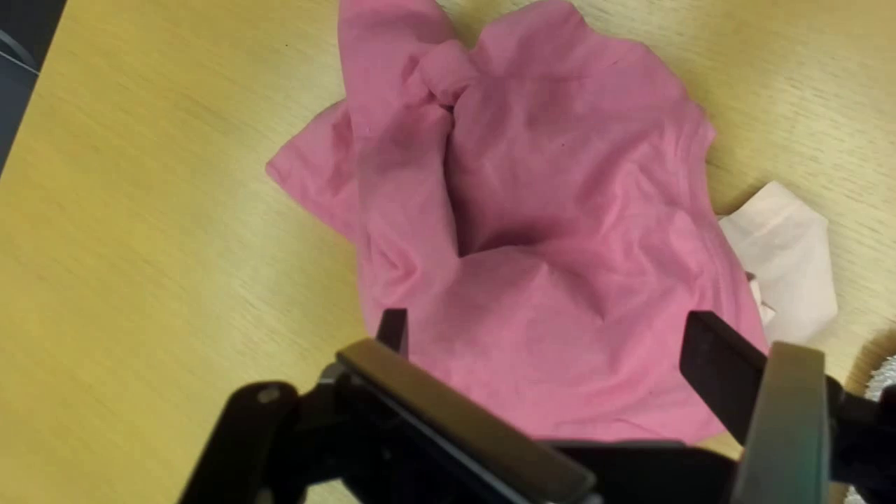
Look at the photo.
- Measure the pale cloth for me, longest side. No need to be exact.
- About 84 mm
- Jaw opening for the pale cloth? No need to be exact.
- About 45 mm
- Estimate depth: the pink shirt. No need to be exact.
- About 259 mm
- How much distance separates the camera from the pale cloth? No need to be exact.
- About 275 mm
